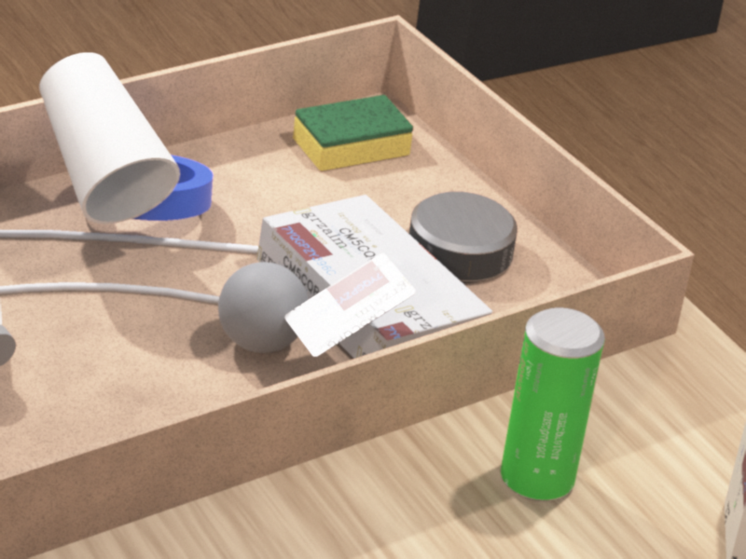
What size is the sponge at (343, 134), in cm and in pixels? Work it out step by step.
Real span: about 9.7 cm
Edge pixels: (296, 142), (410, 123)
Span in the image = sqrt((410 - 296)^2 + (142 - 123)^2) = 116 px
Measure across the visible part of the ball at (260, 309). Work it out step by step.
Real span: about 6.4 cm
Edge pixels: (249, 349), (273, 264)
Span in the image = sqrt((273 - 249)^2 + (349 - 264)^2) = 88 px
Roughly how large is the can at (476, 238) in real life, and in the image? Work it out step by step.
Real span: about 8.6 cm
Edge pixels: (430, 196), (508, 268)
Span in the image = sqrt((508 - 430)^2 + (268 - 196)^2) = 106 px
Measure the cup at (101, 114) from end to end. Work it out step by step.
Real span: about 13.0 cm
Edge pixels: (79, 54), (139, 214)
Span in the image = sqrt((139 - 79)^2 + (214 - 54)^2) = 171 px
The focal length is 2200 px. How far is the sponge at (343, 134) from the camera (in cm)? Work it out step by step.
Depth = focal length * real span / span in the image = 2200 * 9.7 / 116 = 184.0 cm
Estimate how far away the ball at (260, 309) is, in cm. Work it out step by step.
Depth = focal length * real span / span in the image = 2200 * 6.4 / 88 = 160.0 cm
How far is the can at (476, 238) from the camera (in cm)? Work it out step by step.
Depth = focal length * real span / span in the image = 2200 * 8.6 / 106 = 178.5 cm
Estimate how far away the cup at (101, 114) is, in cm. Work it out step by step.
Depth = focal length * real span / span in the image = 2200 * 13.0 / 171 = 167.3 cm
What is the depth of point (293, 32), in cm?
346.4
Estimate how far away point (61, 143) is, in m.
1.660
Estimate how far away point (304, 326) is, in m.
1.576
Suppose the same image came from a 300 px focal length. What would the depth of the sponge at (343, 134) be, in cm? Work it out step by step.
Depth = focal length * real span / span in the image = 300 * 9.7 / 116 = 25.1 cm
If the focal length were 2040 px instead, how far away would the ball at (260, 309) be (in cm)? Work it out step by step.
Depth = focal length * real span / span in the image = 2040 * 6.4 / 88 = 148.4 cm
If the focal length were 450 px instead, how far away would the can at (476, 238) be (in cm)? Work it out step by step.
Depth = focal length * real span / span in the image = 450 * 8.6 / 106 = 36.5 cm
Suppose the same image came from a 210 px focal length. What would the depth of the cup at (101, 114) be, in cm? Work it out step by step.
Depth = focal length * real span / span in the image = 210 * 13.0 / 171 = 16.0 cm
